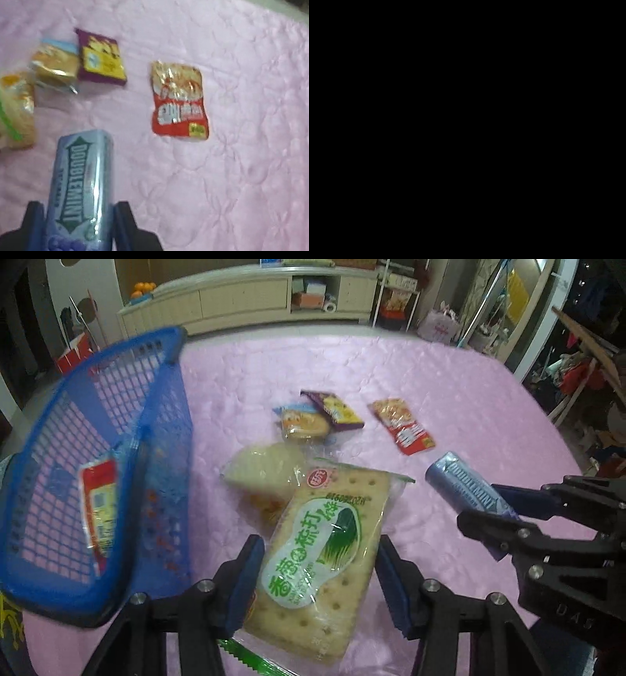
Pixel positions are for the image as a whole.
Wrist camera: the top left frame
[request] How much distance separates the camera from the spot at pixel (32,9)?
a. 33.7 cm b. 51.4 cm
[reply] a
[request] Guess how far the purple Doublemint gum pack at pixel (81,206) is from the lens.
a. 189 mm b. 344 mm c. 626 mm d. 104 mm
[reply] d
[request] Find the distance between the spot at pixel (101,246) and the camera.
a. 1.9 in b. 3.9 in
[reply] b
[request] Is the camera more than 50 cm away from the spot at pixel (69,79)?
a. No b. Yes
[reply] a
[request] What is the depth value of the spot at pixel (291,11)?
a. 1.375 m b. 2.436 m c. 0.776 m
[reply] a
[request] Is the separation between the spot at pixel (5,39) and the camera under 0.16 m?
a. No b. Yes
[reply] a
